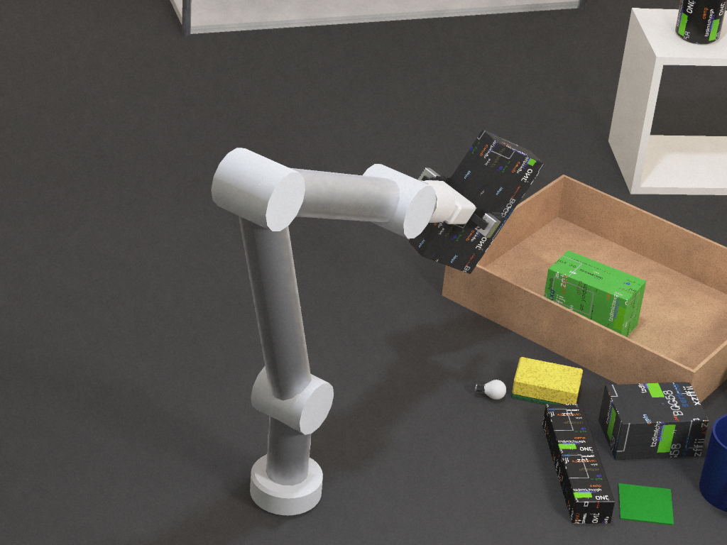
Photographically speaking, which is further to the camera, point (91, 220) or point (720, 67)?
point (720, 67)

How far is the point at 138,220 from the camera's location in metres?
2.666

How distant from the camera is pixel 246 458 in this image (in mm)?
2236

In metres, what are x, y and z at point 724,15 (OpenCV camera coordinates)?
(0.572, -0.408, 2.843)

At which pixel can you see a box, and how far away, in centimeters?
[652, 421], 226.3 centimeters

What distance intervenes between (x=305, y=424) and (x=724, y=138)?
119.6 centimetres

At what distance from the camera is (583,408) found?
231.4 centimetres

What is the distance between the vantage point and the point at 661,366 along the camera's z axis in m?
2.361

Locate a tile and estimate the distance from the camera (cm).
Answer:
[645, 504], 221.8 cm

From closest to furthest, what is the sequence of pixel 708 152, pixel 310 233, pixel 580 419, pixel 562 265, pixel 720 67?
pixel 580 419
pixel 562 265
pixel 310 233
pixel 708 152
pixel 720 67

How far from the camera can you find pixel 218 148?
2.857m

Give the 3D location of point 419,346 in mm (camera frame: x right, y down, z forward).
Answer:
(77, 102, 2458)

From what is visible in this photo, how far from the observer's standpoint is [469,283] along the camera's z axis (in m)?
2.520

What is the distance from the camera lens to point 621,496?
2.227 metres

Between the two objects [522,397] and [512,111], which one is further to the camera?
[512,111]

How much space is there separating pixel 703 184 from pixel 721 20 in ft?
0.889

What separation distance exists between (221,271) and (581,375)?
54.7 cm

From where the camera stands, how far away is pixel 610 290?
2463 millimetres

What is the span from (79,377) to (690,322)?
0.864m
